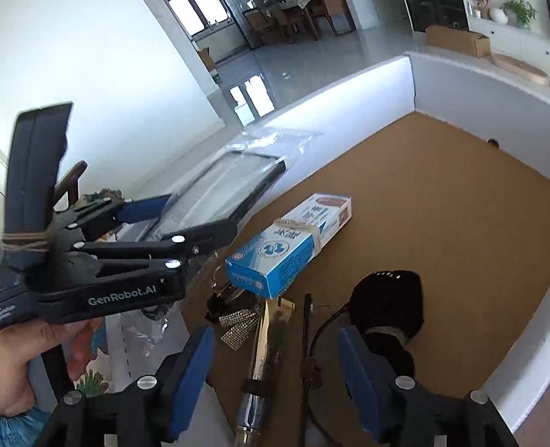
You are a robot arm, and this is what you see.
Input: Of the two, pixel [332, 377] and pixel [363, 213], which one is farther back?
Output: That's pixel [363, 213].
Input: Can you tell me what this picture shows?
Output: A hand-held black gripper holds a dark-edged flat item in clear plastic over a white-walled container with a brown base, where a blue and white box, a shiny tube, a dark cord and a black bundle lie, with a tiled room behind.
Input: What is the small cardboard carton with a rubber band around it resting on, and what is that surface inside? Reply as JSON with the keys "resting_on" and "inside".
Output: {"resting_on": "brown flat surface", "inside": "white-walled container"}
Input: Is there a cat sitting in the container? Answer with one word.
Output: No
